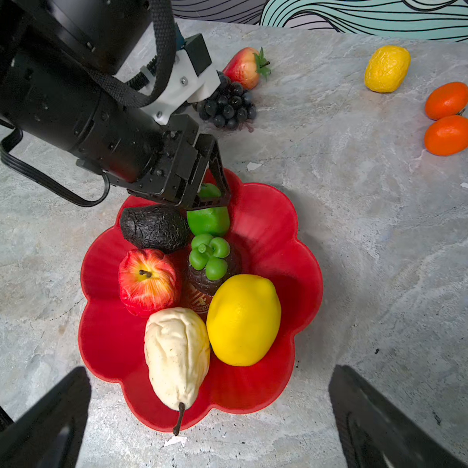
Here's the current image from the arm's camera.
1. To grab the dark avocado at <154, 227>, should the operator jog the gripper to the right or left, as seen in the camera image?
left
2. From the camera's view, is it false that the strawberry at <246, 67> is to the left of the gripper?
yes
3. From the camera's view, which side of the dark avocado at <154, 227> should I push, right or left, to slide it away from the strawberry at <246, 67>?
right
